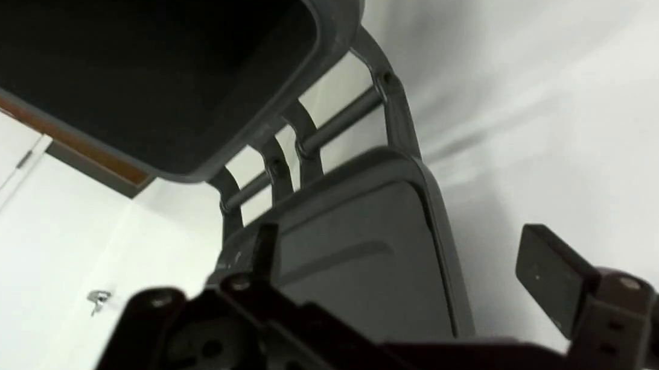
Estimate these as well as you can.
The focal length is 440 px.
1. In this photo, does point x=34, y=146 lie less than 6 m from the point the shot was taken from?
yes
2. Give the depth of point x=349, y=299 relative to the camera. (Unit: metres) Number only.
0.48
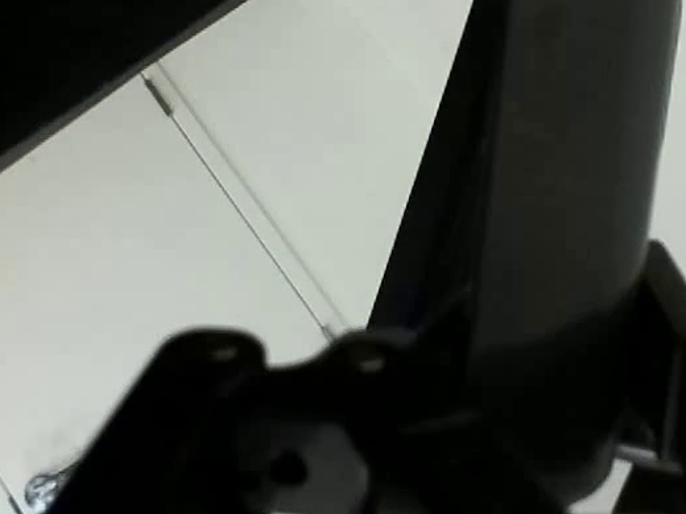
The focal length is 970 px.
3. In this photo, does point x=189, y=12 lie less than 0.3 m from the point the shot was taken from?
no
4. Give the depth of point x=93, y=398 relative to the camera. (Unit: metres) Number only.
2.60
